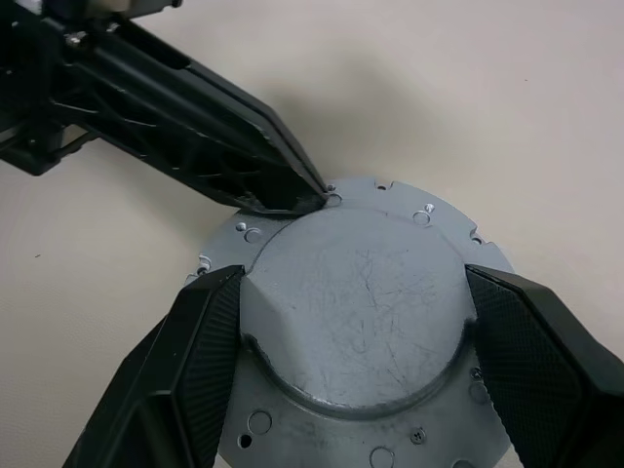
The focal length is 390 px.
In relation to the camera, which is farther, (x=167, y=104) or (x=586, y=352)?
(x=167, y=104)

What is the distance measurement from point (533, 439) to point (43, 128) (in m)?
0.128

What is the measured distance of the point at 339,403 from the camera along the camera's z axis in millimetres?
80

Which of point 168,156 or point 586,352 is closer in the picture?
point 586,352

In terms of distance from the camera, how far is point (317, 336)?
0.290 feet

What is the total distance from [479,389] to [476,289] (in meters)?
0.022

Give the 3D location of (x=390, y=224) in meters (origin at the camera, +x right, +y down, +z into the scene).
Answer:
(0.022, -0.003, 0.105)

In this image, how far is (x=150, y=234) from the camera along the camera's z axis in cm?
14.7

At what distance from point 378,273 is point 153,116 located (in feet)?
0.215

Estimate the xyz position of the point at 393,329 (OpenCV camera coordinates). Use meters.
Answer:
(0.019, 0.021, 0.089)

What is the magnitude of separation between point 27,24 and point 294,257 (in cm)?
7.8

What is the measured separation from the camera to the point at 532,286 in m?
0.077

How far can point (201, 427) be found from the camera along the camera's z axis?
0.214ft

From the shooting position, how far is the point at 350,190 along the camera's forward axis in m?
0.116

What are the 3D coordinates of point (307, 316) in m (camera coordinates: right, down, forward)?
(0.000, 0.019, 0.091)

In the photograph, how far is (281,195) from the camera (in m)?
0.104

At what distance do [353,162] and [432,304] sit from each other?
0.086m

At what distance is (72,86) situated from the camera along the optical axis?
8.9cm

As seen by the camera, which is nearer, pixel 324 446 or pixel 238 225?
pixel 324 446

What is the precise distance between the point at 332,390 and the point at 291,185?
5.1 cm

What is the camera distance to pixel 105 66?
0.282ft
